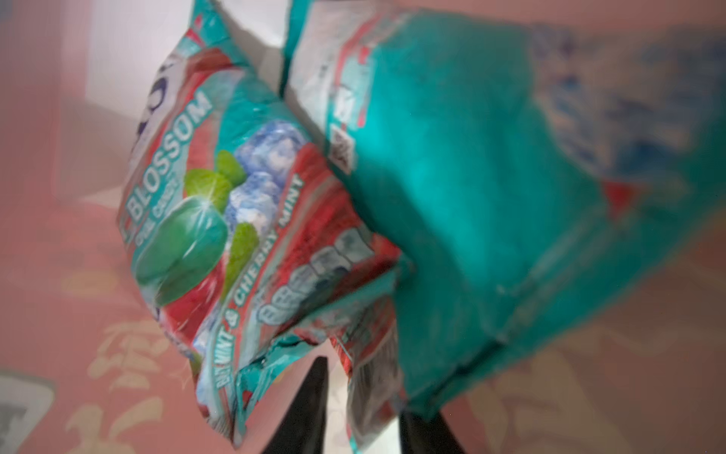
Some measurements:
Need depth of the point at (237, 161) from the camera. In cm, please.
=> roughly 10 centimetres
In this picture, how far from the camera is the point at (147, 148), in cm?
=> roughly 11 centimetres
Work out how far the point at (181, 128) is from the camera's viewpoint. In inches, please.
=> roughly 4 inches
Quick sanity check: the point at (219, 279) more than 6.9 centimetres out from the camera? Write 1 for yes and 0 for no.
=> 1
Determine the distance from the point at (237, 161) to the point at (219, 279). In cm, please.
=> roughly 5 centimetres
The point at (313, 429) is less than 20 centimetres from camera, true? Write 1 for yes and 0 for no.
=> 1
